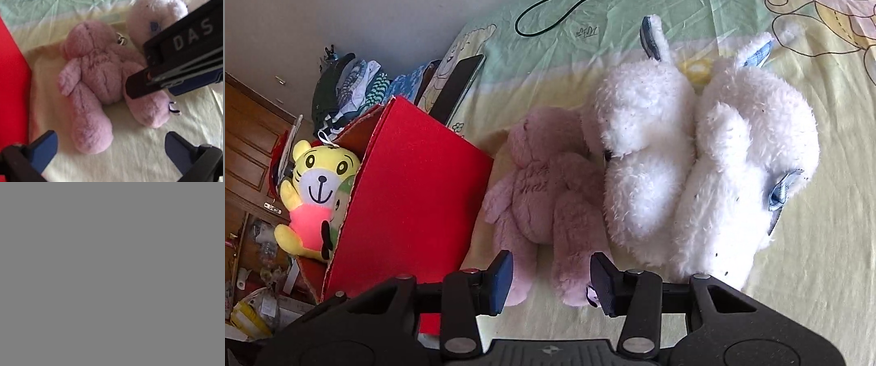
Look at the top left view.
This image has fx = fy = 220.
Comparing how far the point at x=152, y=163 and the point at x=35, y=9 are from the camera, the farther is the point at x=35, y=9.
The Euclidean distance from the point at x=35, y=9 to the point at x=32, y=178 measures 378 mm.
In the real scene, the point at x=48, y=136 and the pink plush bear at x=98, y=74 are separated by 105 mm, point to point.
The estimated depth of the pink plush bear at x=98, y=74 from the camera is 217 mm.
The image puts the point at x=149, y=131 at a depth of 219 mm.
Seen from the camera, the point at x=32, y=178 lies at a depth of 70 mm.
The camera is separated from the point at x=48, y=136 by 125 mm.
